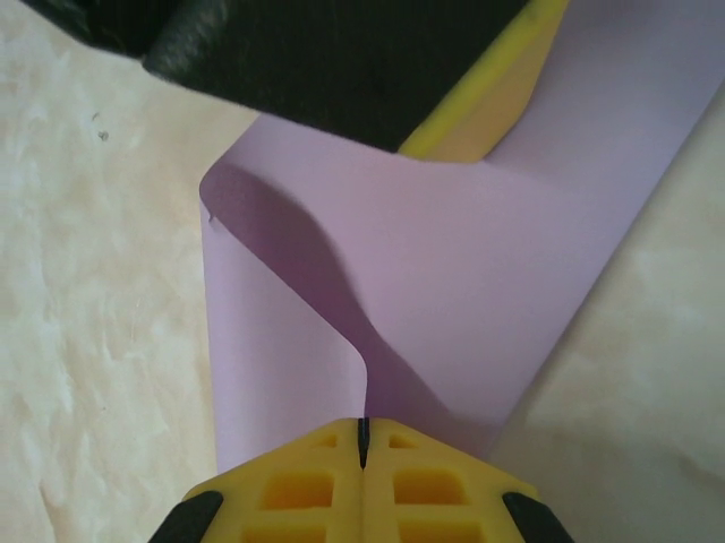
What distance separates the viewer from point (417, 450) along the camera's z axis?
3.00 inches

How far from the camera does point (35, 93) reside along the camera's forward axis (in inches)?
6.92

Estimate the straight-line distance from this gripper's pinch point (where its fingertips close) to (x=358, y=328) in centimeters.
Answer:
2.7

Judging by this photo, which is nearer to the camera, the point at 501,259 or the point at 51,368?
the point at 501,259

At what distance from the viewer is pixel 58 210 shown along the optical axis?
0.530ft

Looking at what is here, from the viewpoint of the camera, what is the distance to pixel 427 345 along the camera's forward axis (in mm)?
101

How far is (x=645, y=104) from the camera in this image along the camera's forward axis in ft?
0.298

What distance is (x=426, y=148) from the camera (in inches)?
2.76

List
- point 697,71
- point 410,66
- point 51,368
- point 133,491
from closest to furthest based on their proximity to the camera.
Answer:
point 410,66 < point 697,71 < point 133,491 < point 51,368

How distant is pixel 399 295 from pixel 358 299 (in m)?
0.010

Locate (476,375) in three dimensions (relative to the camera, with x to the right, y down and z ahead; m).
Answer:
(0.025, 0.021, 0.096)

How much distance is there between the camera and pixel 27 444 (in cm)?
15.2

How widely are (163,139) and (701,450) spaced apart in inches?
6.36

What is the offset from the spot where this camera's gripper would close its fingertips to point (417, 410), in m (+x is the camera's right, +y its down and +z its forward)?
(0.012, -0.005, 0.007)

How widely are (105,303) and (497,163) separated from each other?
128mm

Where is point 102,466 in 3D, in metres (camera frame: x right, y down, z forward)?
(-0.081, 0.059, 0.138)

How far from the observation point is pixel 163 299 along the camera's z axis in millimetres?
136

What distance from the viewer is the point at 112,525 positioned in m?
0.133

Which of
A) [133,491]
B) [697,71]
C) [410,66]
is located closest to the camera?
[410,66]

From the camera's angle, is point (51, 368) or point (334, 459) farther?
point (51, 368)

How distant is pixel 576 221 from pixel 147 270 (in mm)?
122

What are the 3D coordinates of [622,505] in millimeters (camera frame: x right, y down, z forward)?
(50, 44, 84)

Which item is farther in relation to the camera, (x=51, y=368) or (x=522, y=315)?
(x=51, y=368)

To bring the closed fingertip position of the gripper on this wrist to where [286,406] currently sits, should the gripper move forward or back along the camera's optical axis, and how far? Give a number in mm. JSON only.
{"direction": "forward", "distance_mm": 18}

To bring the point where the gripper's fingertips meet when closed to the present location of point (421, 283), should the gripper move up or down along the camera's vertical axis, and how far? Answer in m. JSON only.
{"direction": "up", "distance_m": 0.034}

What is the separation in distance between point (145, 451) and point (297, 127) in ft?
0.344
